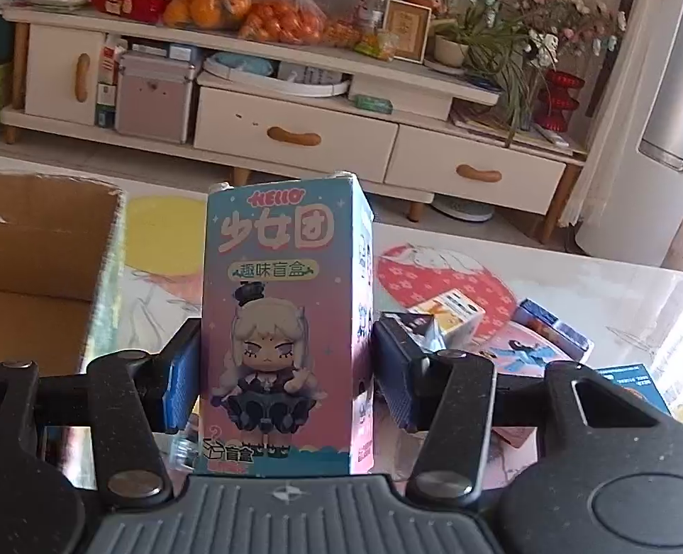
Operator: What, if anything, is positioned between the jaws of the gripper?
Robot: A pink and blue box printed with a cartoon girl is held between the jaws.
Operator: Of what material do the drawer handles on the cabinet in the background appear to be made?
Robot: Light brown wood
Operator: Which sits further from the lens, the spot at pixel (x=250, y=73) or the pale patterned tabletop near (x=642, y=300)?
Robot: the spot at pixel (x=250, y=73)
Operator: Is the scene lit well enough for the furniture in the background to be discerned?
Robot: Yes, the lighting is sufficient for the background furniture to be clearly discerned.
